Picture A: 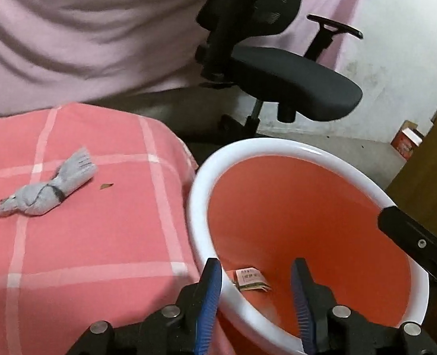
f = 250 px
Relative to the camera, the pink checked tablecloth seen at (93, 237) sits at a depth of 5.6 in.
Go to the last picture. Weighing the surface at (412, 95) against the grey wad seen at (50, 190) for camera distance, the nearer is the grey wad seen at (50, 190).
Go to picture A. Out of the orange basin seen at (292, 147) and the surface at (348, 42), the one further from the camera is the surface at (348, 42).
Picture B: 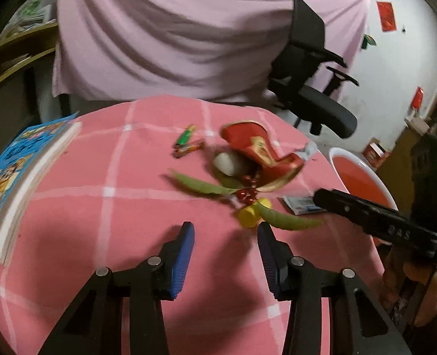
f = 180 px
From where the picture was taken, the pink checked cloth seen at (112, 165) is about 5.8 in away.
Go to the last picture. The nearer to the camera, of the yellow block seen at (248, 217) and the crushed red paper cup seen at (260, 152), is the yellow block.
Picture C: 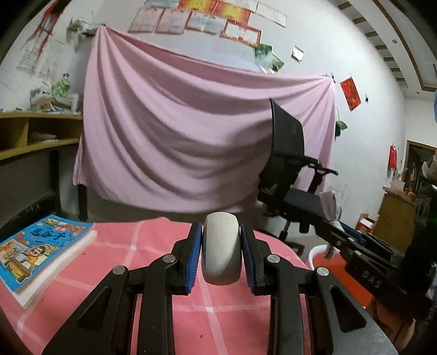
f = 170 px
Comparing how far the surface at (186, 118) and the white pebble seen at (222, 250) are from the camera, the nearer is the white pebble seen at (222, 250).
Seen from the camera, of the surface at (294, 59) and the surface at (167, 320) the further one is the surface at (294, 59).
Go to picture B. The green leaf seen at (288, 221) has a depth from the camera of 4.8 in.
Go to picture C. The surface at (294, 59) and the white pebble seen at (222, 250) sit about 58.3 in from each other.
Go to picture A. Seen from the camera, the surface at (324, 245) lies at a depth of 12.0 in.
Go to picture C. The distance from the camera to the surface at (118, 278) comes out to 2.3 in.
